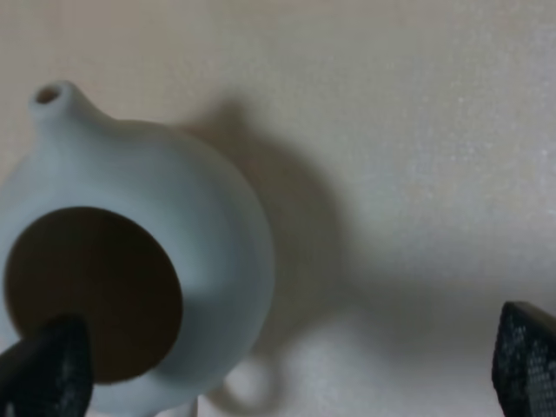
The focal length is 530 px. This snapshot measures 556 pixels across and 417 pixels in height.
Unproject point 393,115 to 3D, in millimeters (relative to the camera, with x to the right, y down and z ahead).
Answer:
(37, -30, 173)

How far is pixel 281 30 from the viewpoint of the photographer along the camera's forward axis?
0.561 ft

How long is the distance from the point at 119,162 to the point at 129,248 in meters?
0.052

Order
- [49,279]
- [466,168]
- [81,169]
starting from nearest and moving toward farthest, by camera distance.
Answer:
[81,169] → [49,279] → [466,168]

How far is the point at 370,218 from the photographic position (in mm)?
180

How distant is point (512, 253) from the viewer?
0.178 m

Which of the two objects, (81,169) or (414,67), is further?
(414,67)

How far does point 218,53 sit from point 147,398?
0.351 ft

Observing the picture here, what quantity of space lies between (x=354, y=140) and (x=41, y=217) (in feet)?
0.321

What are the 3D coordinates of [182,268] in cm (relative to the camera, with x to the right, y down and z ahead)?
(-2.3, 1.4, 12.5)

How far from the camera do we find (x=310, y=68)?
172 millimetres

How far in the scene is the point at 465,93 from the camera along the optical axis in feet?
0.556

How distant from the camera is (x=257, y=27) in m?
0.171

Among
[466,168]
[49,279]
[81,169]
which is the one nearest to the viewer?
[81,169]

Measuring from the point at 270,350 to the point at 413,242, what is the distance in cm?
6.5

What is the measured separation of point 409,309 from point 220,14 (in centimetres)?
11.8

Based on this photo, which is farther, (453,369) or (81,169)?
(453,369)

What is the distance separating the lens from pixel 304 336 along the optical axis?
191 millimetres

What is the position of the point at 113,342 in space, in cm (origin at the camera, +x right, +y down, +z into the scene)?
(-4.5, 3.6, 14.3)

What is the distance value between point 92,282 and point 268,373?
7.5cm

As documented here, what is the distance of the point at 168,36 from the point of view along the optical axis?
0.572ft

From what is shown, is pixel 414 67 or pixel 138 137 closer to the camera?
pixel 138 137

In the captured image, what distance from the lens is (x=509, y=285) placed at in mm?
180
